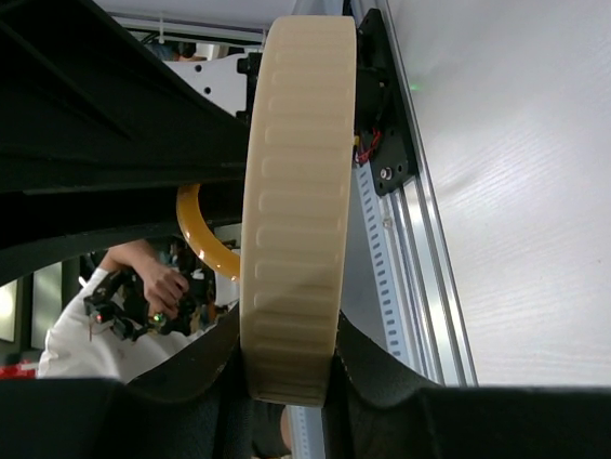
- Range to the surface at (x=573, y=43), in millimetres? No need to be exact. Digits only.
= 252
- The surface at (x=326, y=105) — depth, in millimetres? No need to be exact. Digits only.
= 82
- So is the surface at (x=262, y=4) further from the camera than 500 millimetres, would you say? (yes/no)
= yes
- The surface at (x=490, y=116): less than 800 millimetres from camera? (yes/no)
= yes
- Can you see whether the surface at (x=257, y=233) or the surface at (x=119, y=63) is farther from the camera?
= surface at (x=119, y=63)
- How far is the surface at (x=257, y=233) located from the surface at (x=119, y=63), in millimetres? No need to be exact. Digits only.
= 84
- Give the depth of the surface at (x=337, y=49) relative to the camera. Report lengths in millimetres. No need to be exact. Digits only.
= 89
